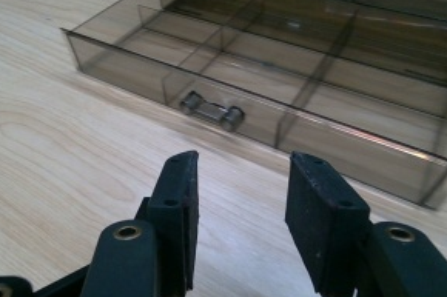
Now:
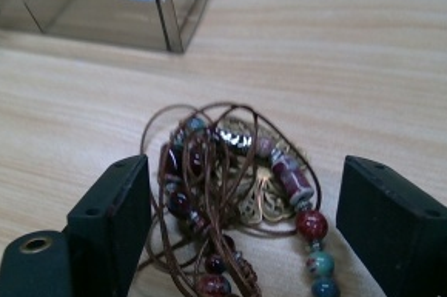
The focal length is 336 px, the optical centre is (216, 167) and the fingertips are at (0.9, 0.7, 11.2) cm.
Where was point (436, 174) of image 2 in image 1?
out of view
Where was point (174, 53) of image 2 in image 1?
[426, 208]
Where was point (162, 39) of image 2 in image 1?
[418, 191]
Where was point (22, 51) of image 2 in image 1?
[256, 162]
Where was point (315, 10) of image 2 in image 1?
out of view
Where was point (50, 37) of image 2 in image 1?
[282, 153]
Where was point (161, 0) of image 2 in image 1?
out of view
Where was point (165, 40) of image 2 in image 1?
[423, 194]
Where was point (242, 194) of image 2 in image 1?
out of view
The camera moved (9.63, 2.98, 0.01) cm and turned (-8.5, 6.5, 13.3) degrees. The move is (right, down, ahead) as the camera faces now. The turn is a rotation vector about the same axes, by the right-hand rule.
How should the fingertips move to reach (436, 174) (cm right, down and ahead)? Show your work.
Match in image 1: out of view, so can't triangulate
Estimated depth ≈ 11.9 cm
Right of the camera = (x - centre x) · depth / focal length = (436 - 216) · 11.9 / 336 = 7.8 cm
Down from the camera = (y - centre y) · depth / focal length = (174 - 167) · 11.9 / 336 = 0.2 cm
Offset = (right, down, depth) - fingertips = (7.8, 0.2, 11.9) - (0.9, 0.7, 11.2) = (6.9, -0.5, 0.7) cm
If I closed now, would that point be between the fingertips? no
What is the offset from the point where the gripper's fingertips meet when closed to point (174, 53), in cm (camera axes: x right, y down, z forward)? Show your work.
Match in image 1: (426, 208)
Lens distortion: small
With the camera's turn undone = (426, 208) rotated by (8.5, -6.5, -13.3) degrees = (375, 115)
Parallax in x = 375 - 174 = 201 px
Pixels from centre = 375 - 216 = 159 px
Depth = (focal length · move right - pixels from centre · move ahead) / parallax = (336 · 9.63 - 159 · 0.01) / 201 = (3235.68 - 1.59) / 201 = 3234.09 / 201 = 16.1 cm
Right of the camera = (x - centre x) · depth / focal length = (174 - 216) · 16.1 / 336 = -2.0 cm
Down from the camera = (y - centre y) · depth / focal length = (53 - 167) · 16.1 / 336 = -5.5 cm
Offset = (right, down, depth) - fingertips = (-2.0, -5.5, 16.1) - (0.9, 0.7, 11.2) = (-2.9, -6.2, 4.9) cm
If I closed now, would that point be between the fingertips? no
